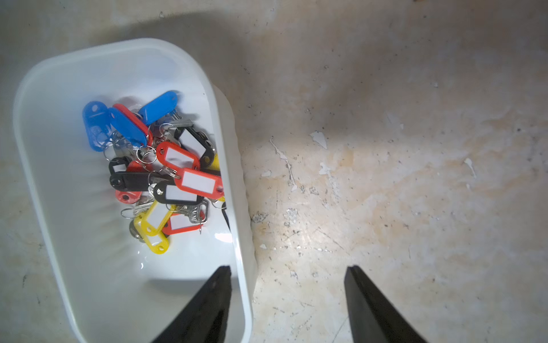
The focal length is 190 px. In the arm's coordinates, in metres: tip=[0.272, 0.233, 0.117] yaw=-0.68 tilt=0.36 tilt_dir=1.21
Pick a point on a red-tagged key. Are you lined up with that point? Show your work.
Red-tagged key: at (202, 183)
Going straight down, the gripper lands at: (293, 205)
Offset right in the image ≈ -0.091 m
Offset up in the image ≈ 0.022 m
Image right, in the arm's axes = (cos(yaw), sin(yaw)) = (cos(-0.68), sin(-0.68)) = (0.778, -0.629)
Image up, in the arm's axes = (-sin(yaw), cos(yaw)) = (0.629, 0.778)
Move = offset right * image right + offset up * image up = -0.091 * (0.778, -0.629) + 0.022 * (0.629, 0.778) = (-0.057, 0.074) m
Goal = tip + move = (0.272, 0.233) + (-0.057, 0.074) = (0.215, 0.307) m
Length of the move = sqrt((-0.057)^2 + 0.074^2) = 0.093 m
Lined up (within 0.02 m)? 0.093 >= 0.02, so no
